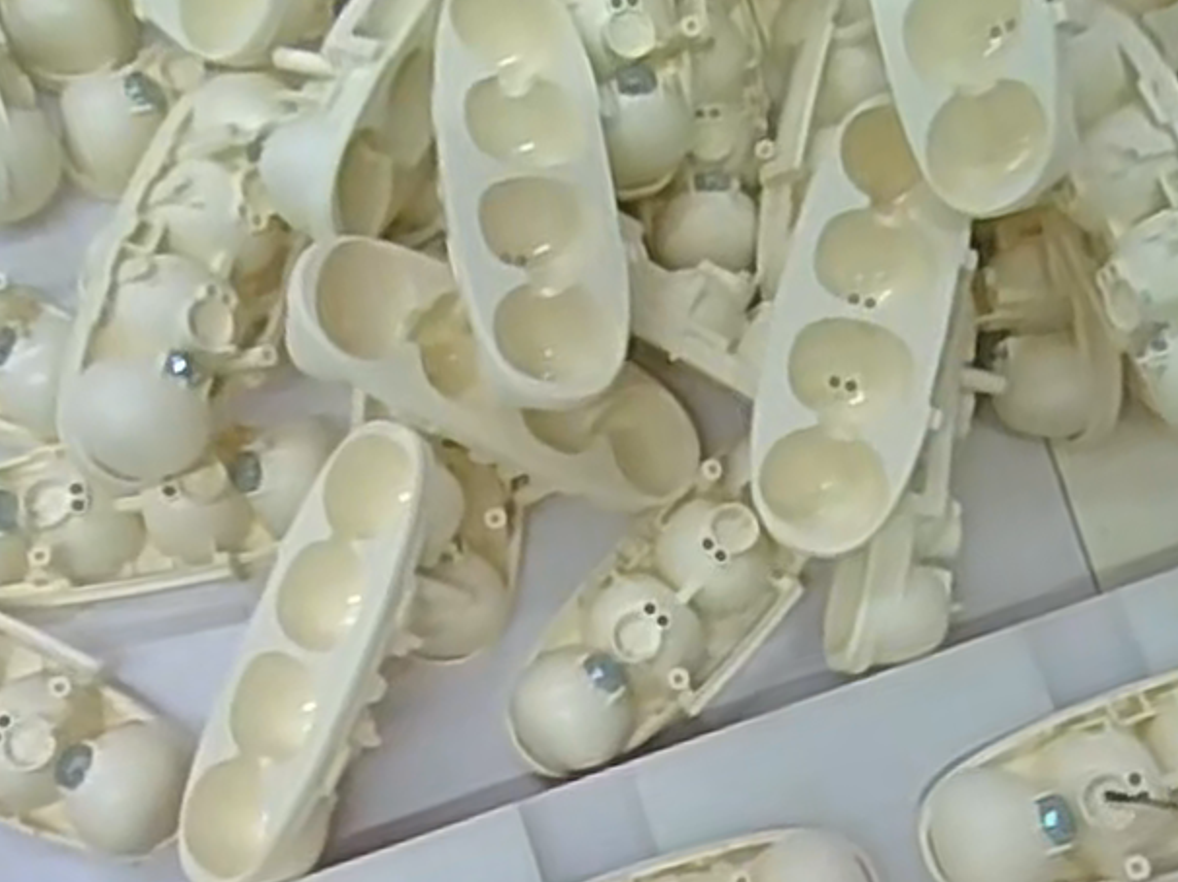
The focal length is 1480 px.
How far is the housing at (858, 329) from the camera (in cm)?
20.5
